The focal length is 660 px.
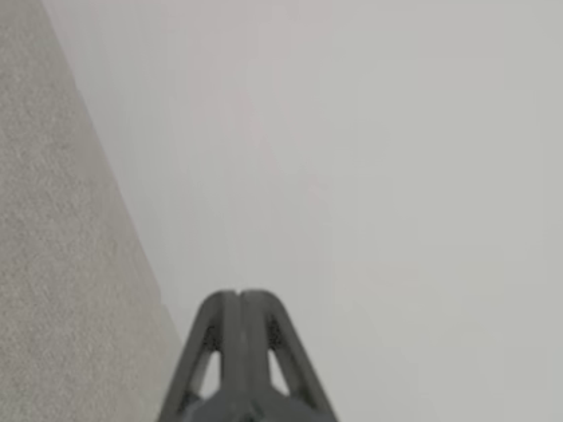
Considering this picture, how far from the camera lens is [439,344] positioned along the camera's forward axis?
0.686 meters

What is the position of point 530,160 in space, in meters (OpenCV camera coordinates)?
(0.213, -0.045, 0.578)

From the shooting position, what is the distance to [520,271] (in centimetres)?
63.5

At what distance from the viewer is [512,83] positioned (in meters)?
0.548

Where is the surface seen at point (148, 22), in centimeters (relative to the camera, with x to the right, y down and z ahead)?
(-11.3, -16.1, 55.4)

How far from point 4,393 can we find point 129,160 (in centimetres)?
39.1

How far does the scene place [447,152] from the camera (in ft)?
1.914

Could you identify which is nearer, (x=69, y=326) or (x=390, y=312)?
(x=69, y=326)

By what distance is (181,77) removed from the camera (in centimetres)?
57.6

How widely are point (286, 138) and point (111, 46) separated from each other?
173mm

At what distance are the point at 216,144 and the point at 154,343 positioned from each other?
241 mm

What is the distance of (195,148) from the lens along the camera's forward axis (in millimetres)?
610

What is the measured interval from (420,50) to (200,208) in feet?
0.821

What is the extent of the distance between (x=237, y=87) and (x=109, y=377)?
312 mm

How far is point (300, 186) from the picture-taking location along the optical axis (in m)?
0.618

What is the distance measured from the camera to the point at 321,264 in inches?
25.94

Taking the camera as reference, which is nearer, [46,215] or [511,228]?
[46,215]

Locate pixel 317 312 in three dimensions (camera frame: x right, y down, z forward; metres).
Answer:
(0.037, 0.104, 0.687)

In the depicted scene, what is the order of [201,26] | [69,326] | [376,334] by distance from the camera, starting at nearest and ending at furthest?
[69,326]
[201,26]
[376,334]

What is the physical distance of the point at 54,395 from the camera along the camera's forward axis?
0.281 m

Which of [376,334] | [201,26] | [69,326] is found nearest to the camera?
[69,326]

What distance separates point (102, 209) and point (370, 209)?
30.2 cm
